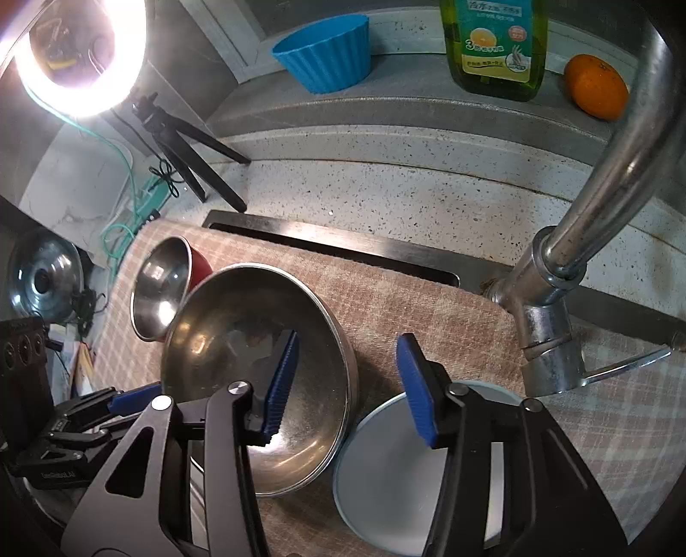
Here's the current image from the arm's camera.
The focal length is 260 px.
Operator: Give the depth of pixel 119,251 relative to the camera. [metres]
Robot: 0.425 metres.
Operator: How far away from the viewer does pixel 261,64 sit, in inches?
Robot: 12.5 inches.
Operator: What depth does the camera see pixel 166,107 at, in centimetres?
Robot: 30.3 centimetres.
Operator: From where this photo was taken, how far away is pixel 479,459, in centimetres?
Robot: 4.6 centimetres.
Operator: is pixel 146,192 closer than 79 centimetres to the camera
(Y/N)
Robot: Y.
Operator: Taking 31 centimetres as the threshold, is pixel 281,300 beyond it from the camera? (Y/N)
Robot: N.
